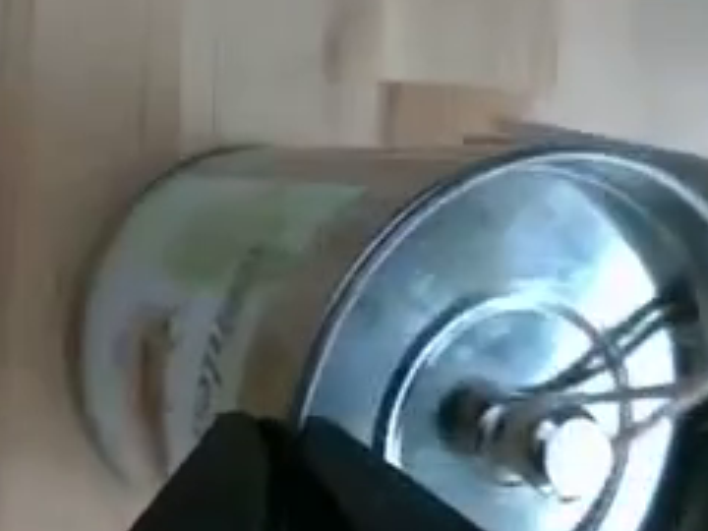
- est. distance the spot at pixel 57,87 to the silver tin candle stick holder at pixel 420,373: 0.107 meters
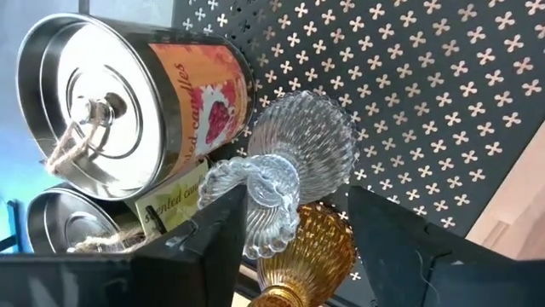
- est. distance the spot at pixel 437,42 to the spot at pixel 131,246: 0.172 meters
